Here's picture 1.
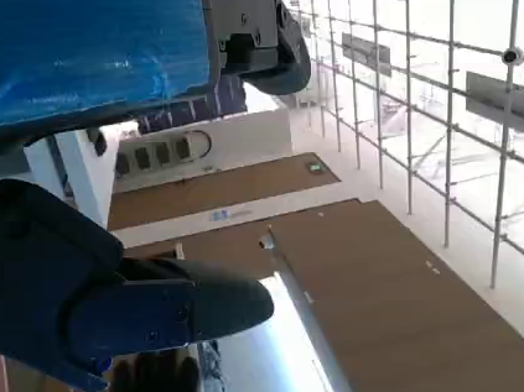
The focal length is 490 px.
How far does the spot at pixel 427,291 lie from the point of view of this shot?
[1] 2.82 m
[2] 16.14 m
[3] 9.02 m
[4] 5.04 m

1

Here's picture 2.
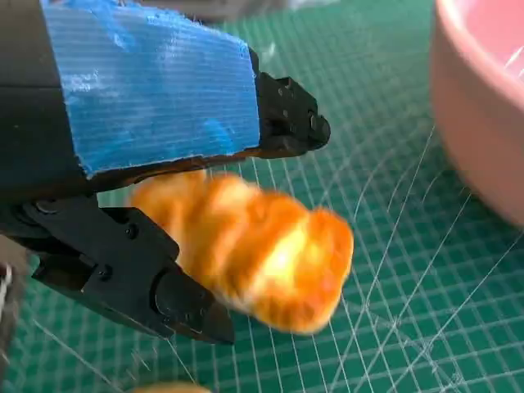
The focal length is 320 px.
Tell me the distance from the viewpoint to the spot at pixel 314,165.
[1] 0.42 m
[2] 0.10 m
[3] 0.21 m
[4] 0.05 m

3

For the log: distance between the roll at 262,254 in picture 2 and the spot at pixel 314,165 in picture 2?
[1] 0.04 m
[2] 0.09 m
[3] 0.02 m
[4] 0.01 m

2

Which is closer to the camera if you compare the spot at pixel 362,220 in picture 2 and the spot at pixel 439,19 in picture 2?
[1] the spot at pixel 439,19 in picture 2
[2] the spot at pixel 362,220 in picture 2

1

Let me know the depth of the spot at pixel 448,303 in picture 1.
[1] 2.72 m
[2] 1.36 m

1

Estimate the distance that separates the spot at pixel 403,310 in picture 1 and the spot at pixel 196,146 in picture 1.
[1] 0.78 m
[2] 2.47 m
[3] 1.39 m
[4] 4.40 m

2

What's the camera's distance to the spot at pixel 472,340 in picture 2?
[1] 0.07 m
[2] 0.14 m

2

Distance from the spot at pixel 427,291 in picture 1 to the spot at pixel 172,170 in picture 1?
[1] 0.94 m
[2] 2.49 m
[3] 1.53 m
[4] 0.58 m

2

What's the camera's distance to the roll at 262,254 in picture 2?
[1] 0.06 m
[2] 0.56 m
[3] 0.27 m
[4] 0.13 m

4

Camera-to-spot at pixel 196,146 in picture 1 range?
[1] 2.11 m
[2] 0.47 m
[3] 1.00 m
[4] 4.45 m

4

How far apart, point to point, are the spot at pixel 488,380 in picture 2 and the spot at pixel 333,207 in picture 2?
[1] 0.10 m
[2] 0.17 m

1

